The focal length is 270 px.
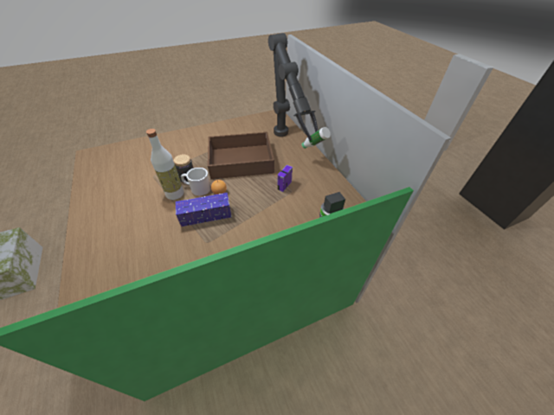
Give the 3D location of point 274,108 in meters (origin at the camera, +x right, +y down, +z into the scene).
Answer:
(-0.011, -0.501, 1.353)

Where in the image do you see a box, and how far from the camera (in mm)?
(284, 178), 1106 mm

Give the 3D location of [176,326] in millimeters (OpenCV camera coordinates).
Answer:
(-324, 383, 861)

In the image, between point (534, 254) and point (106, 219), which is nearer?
point (106, 219)

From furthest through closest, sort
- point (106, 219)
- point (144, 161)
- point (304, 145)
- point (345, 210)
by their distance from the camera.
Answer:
1. point (144, 161)
2. point (304, 145)
3. point (106, 219)
4. point (345, 210)

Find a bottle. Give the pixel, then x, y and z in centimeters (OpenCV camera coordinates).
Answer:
(317, 137), at (17.0, -29.4, 113.0)

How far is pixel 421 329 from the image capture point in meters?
1.469

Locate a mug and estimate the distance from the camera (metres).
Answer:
(197, 185), 1.095 metres

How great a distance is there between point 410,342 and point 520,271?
94.7 centimetres

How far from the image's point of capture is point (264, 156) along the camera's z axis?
4.322 feet

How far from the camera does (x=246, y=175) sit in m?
1.220

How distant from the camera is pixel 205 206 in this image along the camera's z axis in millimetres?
998

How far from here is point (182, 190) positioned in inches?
44.45

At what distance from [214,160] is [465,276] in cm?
168.0

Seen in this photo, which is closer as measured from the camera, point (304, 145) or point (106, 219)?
point (106, 219)

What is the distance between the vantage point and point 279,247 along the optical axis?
0.784 m

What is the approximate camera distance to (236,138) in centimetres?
133.0

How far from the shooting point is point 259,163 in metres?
1.184

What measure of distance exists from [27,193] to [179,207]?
6.681ft

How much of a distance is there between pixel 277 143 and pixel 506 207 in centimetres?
170.9
